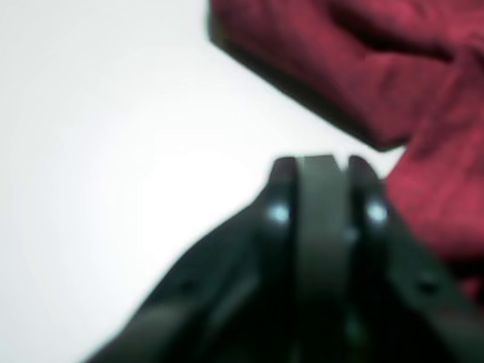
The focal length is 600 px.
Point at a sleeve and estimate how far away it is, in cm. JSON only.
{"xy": [353, 12], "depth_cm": 18.4}
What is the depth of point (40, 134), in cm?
15.5
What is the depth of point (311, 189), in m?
0.106
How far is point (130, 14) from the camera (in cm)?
17.9
